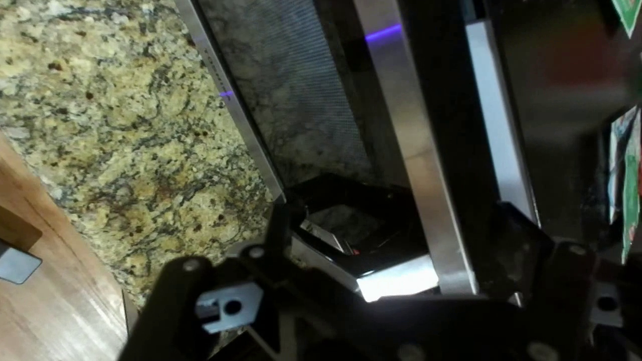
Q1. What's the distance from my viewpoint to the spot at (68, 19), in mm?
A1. Looks like 312 mm.

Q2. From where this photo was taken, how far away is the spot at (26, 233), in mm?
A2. That's 1018 mm.

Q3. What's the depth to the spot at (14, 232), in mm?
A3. Somewhere near 996 mm.

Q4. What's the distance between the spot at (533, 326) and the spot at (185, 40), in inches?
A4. Close to 15 in.

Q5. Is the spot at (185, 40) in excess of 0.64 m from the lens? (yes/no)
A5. No

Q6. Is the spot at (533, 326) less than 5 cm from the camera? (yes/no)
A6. No

